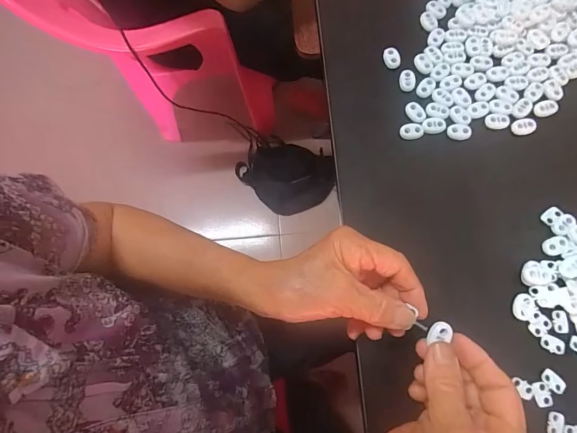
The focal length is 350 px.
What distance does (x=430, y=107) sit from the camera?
0.341 m

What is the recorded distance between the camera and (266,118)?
106.9cm

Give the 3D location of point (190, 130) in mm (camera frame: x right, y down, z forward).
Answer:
(-324, -284, 1148)

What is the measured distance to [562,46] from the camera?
35.1cm

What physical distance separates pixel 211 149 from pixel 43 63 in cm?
126.3

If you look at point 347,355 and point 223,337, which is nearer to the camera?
point 223,337

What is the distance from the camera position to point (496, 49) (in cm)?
35.5

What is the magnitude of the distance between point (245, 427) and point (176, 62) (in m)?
0.807

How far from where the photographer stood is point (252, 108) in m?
1.033

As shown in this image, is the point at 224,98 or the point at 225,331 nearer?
the point at 225,331

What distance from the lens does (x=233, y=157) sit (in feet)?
3.802

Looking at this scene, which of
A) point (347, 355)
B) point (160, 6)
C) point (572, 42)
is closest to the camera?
point (572, 42)

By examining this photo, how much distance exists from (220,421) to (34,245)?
215 millimetres

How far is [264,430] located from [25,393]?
0.284m

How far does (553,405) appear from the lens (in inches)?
11.04

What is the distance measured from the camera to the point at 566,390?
0.926ft

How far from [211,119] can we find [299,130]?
28.1 cm

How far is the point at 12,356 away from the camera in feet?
0.595

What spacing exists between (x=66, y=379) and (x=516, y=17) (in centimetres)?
49.6

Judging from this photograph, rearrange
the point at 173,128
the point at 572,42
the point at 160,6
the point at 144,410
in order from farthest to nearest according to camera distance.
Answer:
the point at 173,128 > the point at 160,6 > the point at 572,42 > the point at 144,410

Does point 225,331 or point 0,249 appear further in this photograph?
point 225,331

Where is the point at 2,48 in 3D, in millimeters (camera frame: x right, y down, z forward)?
(-1389, -817, 1685)

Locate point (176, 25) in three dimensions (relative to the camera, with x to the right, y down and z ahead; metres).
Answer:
(-0.222, -0.380, 0.689)
